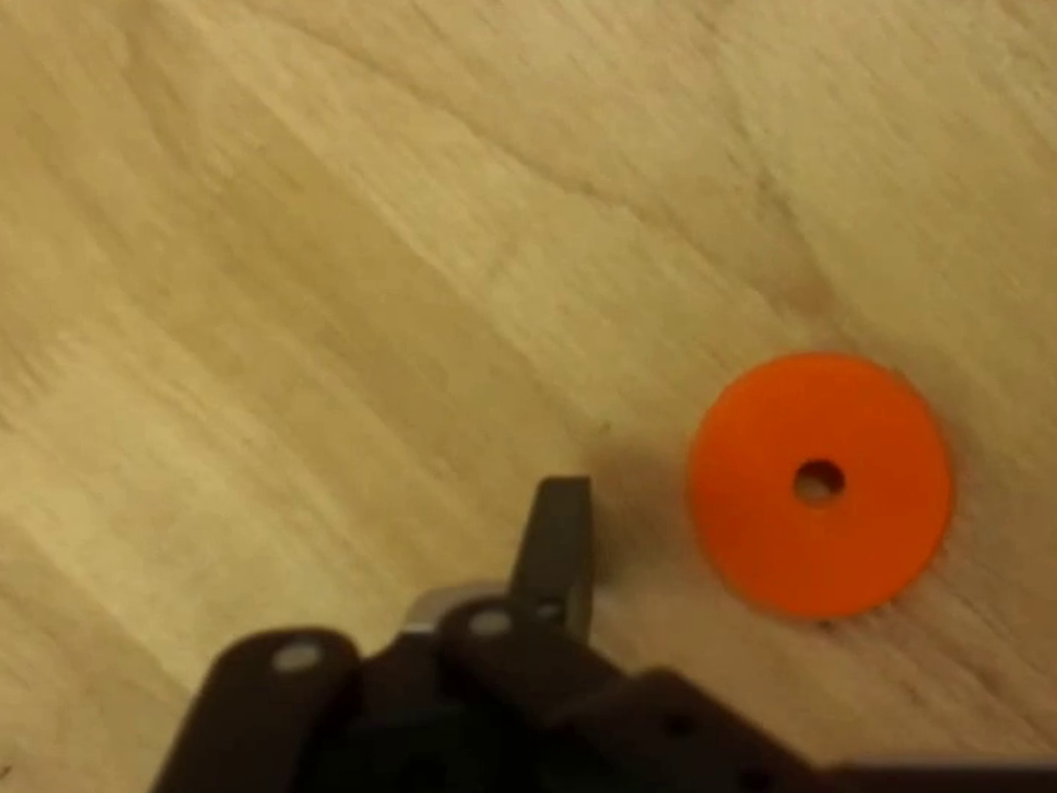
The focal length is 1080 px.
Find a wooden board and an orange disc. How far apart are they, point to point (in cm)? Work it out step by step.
Wooden board: at (305, 177), depth ~ 16.1 cm
Orange disc: at (817, 450), depth ~ 15.0 cm
Offset in the image plane ~ 8.5 cm
Depth offset = 16.1 - 15.0 = 1.1 cm
Total distance = sqrt(offset in the image plane**2 + depth offset**2) = sqrt(8.5**2 + 1.1**2) = 8.6 cm
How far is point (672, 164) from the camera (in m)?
0.156
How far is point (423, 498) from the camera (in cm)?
16.3
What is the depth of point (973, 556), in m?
0.157
